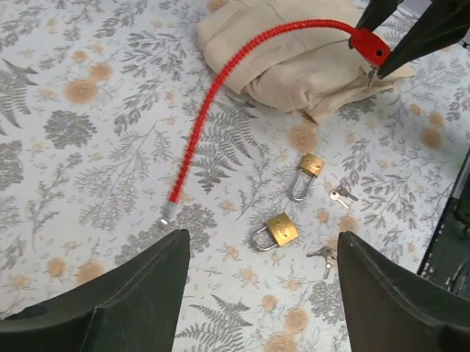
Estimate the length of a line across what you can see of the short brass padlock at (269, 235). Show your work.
Physical size ≈ 5.7 cm
Endpoints: (254, 245), (292, 223)
Size in the image = √((292 - 254)² + (245 - 223)²) = 44 px
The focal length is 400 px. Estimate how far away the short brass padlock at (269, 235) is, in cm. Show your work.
Distance from the camera = focal length × physical size / size in the image = 400 × 5.7 / 44 = 51.8 cm
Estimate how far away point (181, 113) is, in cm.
55.6
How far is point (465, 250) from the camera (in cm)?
57.1
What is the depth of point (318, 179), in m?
0.56
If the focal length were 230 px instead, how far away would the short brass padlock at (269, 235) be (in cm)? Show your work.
Distance from the camera = focal length × physical size / size in the image = 230 × 5.7 / 44 = 29.8 cm
